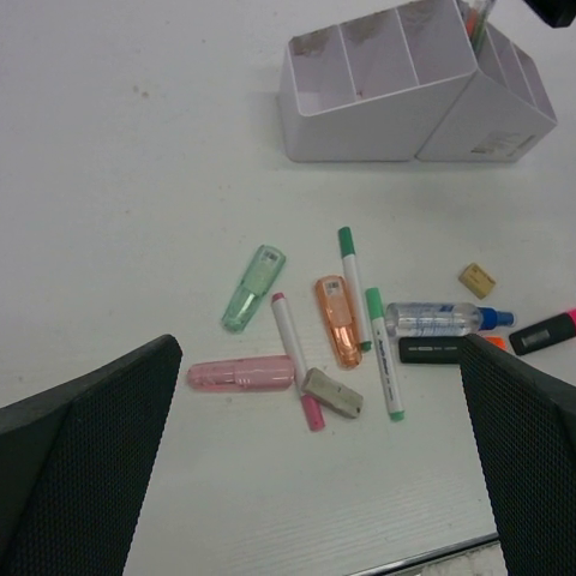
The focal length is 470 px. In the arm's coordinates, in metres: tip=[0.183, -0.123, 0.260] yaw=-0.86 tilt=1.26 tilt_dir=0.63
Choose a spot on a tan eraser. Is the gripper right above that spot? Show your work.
Tan eraser: pixel (321, 387)
Where the gripper would land: (248, 446)
Error right in the picture ≈ 0.053 m
Error up in the picture ≈ 0.047 m
Picture right, in the arm's axes = (cos(yaw), sin(yaw)) = (cos(-0.86), sin(-0.86)) = (0.652, -0.758)
Picture up, in the arm's axes = (-sin(yaw), cos(yaw)) = (0.758, 0.652)
Move = error right · picture right + error up · picture up = 0.053 · (0.652, -0.758) + 0.047 · (0.758, 0.652) = (0.070, -0.010) m
New position = tip + move = (0.183, -0.123) + (0.070, -0.010) = (0.253, -0.133) m
Length of the move = √(0.070² + (-0.010)²) = 0.071 m
Lined up (within 0.02 m)? 0.071 ≥ 0.02, so no
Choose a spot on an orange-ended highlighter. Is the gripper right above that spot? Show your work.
Orange-ended highlighter: pixel (334, 297)
Where the gripper would land: (248, 446)
Error right in the picture ≈ 0.065 m
Error up in the picture ≈ 0.130 m
Picture right, in the arm's axes = (cos(yaw), sin(yaw)) = (cos(-0.86), sin(-0.86)) = (0.652, -0.758)
Picture up, in the arm's axes = (-sin(yaw), cos(yaw)) = (0.758, 0.652)
Move = error right · picture right + error up · picture up = 0.065 · (0.652, -0.758) + 0.130 · (0.758, 0.652) = (0.141, 0.035) m
New position = tip + move = (0.183, -0.123) + (0.141, 0.035) = (0.324, -0.088) m
Length of the move = √(0.141² + 0.035²) = 0.145 m
Lined up (within 0.02 m)? 0.145 ≥ 0.02, so no
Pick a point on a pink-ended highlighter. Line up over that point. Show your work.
Pink-ended highlighter: pixel (280, 309)
Where the gripper would land: (248, 446)
Error right in the picture ≈ 0.018 m
Error up in the picture ≈ 0.115 m
Picture right, in the arm's axes = (cos(yaw), sin(yaw)) = (cos(-0.86), sin(-0.86)) = (0.652, -0.758)
Picture up, in the arm's axes = (-sin(yaw), cos(yaw)) = (0.758, 0.652)
Move = error right · picture right + error up · picture up = 0.018 · (0.652, -0.758) + 0.115 · (0.758, 0.652) = (0.099, 0.061) m
New position = tip + move = (0.183, -0.123) + (0.099, 0.061) = (0.282, -0.062) m
Length of the move = √(0.099² + 0.061²) = 0.116 m
Lined up before the move (within 0.02 m)? 0.116 ≥ 0.02, so no
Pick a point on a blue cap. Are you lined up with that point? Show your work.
Blue cap: pixel (493, 318)
Where the gripper would land: (248, 446)
Error right in the picture ≈ 0.222 m
Error up in the picture ≈ 0.119 m
Picture right, in the arm's axes = (cos(yaw), sin(yaw)) = (cos(-0.86), sin(-0.86)) = (0.652, -0.758)
Picture up, in the arm's axes = (-sin(yaw), cos(yaw)) = (0.758, 0.652)
Move = error right · picture right + error up · picture up = 0.222 · (0.652, -0.758) + 0.119 · (0.758, 0.652) = (0.235, -0.091) m
New position = tip + move = (0.183, -0.123) + (0.235, -0.091) = (0.418, -0.214) m
Length of the move = √(0.235² + (-0.091)²) = 0.252 m
Lined up (within 0.02 m)? 0.252 ≥ 0.02, so no
